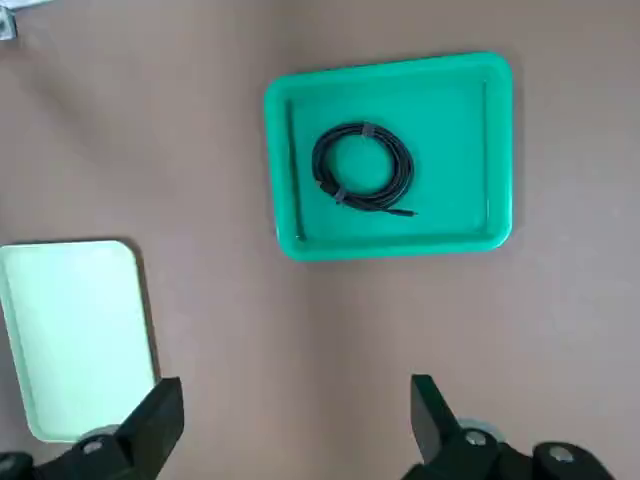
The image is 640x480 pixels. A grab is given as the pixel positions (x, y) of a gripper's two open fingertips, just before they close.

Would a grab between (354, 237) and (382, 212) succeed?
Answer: No

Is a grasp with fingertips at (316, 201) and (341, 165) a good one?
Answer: Yes

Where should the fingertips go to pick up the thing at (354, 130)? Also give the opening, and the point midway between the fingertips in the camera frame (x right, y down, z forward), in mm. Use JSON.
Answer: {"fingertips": [[345, 212], [355, 185]], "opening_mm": 43, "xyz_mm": [43, -63, 581]}

